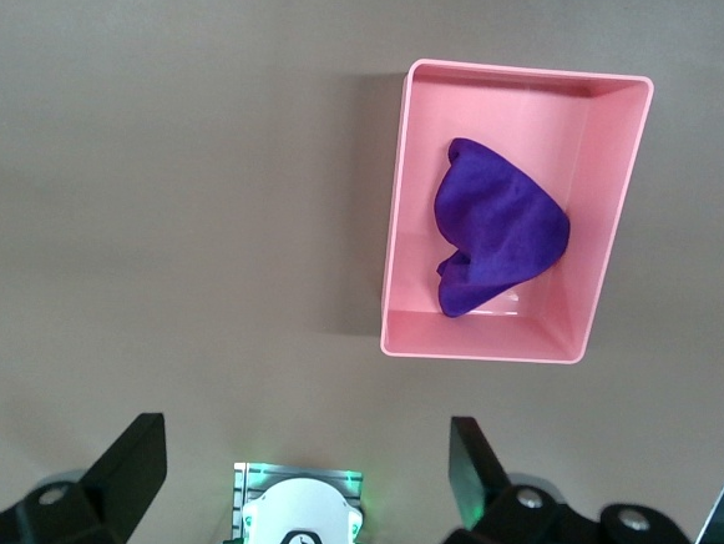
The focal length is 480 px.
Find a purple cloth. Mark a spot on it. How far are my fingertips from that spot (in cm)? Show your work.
Where the fingertips would meet: at (312, 426), depth ≈ 16.4 cm
Purple cloth: at (506, 226), depth ≈ 57.1 cm
Ahead = object depth − fingertip depth = 57.1 − 16.4 = 40.7 cm
Right of the fingertips ≈ 20.3 cm
Down from the fingertips ≈ -8.8 cm
Distance = √(ahead² + right² + down²) = √(40.7² + 20.3² + (-8.8)²) = 46.3 cm
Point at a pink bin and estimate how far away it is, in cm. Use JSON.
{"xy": [567, 126], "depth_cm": 57.1}
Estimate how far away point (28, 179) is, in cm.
58.2
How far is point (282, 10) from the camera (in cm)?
52.5
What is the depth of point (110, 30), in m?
0.529
